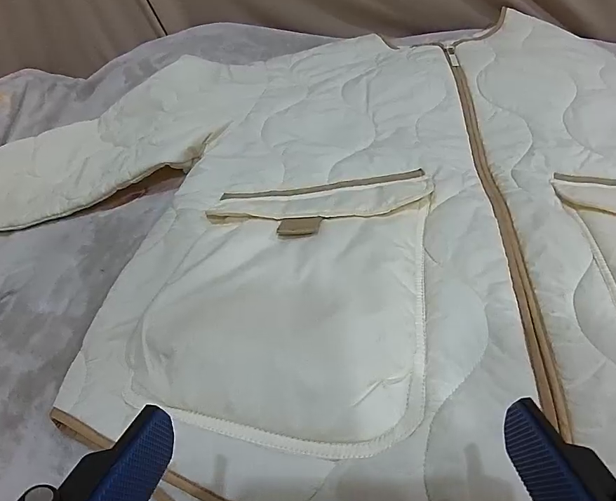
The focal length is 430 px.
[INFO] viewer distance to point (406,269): 23 centimeters.
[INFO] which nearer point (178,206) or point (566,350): Point (566,350).
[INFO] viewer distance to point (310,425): 18 centimeters.
